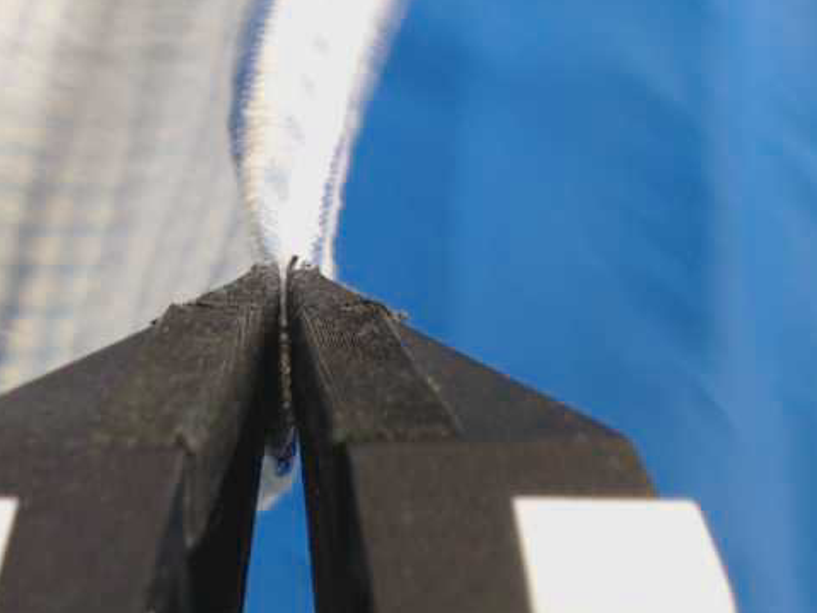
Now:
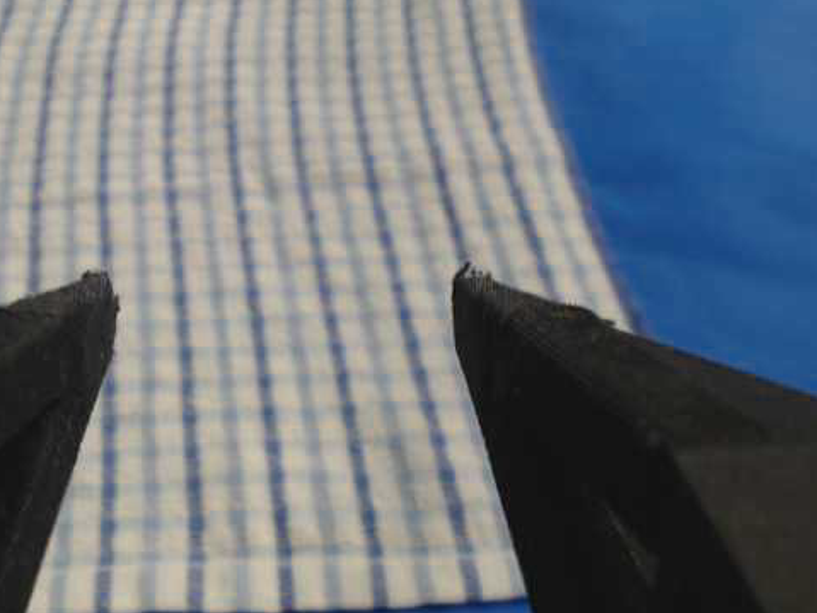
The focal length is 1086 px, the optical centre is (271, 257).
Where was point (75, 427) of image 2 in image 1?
on the gripper
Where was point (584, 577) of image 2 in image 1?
on the gripper
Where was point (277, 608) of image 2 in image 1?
out of view
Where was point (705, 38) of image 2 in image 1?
out of view
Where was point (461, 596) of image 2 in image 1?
out of view
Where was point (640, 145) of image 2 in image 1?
out of view
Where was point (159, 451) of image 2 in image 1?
hidden
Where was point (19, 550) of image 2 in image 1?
on the gripper
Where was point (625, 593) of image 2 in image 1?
on the gripper
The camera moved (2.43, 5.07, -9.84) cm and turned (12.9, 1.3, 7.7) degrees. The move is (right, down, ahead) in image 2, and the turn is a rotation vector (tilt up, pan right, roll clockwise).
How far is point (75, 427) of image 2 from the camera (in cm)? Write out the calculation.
Match in image 1: it moves with the camera, so can't triangulate
Depth by eye ~ 14.9 cm
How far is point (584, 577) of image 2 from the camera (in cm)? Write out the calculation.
Match in image 1: it moves with the camera, so can't triangulate
Depth by eye ~ 12.5 cm
